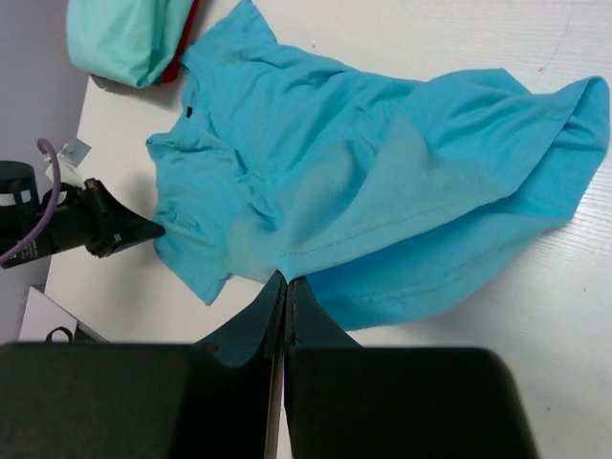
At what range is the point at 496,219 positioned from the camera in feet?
1.078

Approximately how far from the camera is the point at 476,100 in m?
0.366

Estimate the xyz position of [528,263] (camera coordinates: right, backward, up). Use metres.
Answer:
(0.212, -0.355, -0.027)

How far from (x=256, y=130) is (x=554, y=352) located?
427 mm

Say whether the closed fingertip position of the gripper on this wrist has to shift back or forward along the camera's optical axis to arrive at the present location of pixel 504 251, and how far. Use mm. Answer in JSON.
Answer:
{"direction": "forward", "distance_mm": 176}

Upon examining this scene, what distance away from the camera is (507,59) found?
0.372m

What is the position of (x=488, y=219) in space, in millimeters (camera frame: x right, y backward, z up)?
(160, -327, 14)

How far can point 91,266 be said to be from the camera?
2.304ft

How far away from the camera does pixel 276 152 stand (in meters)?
0.496

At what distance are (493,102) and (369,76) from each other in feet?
0.460

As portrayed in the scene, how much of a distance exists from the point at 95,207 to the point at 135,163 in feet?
0.615

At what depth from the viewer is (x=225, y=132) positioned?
0.543 meters

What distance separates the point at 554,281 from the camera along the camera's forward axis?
34.4 centimetres

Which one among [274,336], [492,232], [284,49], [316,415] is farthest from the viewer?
[284,49]

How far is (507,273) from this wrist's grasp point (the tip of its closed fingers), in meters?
0.295

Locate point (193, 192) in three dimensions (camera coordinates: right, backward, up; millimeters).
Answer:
(-171, -566, 65)

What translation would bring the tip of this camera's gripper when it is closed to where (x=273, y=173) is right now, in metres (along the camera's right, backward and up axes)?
(-0.037, -0.351, 0.099)

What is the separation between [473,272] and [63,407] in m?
0.320

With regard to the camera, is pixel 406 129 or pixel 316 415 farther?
pixel 406 129

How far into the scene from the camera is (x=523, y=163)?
0.335 metres

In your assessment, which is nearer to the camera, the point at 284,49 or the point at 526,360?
the point at 526,360

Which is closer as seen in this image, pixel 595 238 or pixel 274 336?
pixel 274 336

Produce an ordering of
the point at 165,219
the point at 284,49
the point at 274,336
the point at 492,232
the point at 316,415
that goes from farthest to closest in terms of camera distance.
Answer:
the point at 165,219 → the point at 284,49 → the point at 492,232 → the point at 274,336 → the point at 316,415

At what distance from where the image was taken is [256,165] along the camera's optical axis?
0.514m

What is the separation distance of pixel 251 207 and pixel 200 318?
190mm

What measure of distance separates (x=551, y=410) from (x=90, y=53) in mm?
752

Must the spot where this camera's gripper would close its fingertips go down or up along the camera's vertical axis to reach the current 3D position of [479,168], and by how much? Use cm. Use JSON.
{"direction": "up", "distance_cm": 8.0}
